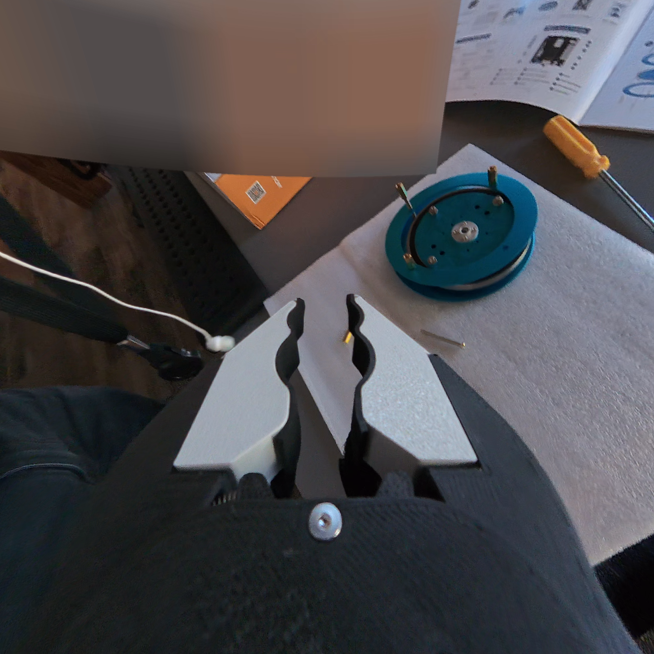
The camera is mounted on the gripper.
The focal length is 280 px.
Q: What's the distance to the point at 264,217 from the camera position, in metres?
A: It's roughly 0.360 metres from the lens.
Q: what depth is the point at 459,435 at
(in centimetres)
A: The point at 459,435 sits about 6.9 centimetres away.
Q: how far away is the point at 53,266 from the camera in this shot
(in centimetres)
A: The depth is 21.7 centimetres.
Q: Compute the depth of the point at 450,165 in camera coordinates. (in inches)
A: About 11.5 inches.
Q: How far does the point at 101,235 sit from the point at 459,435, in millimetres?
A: My estimate is 2598 millimetres.
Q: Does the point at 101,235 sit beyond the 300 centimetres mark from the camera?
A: No.
